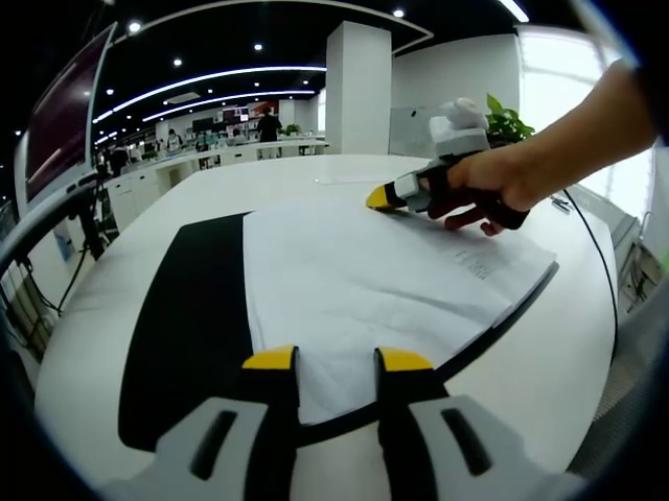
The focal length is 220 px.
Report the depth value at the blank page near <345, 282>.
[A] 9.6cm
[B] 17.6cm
B
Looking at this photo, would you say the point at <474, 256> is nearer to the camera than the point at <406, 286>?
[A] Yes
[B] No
B
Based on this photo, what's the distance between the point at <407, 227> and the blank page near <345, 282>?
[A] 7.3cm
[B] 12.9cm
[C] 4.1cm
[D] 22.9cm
B
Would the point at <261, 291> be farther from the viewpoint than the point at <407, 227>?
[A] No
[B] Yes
A
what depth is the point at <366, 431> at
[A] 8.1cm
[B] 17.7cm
A
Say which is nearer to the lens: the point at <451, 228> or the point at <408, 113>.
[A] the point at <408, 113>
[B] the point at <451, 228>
B
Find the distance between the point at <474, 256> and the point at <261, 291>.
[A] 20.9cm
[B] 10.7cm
A
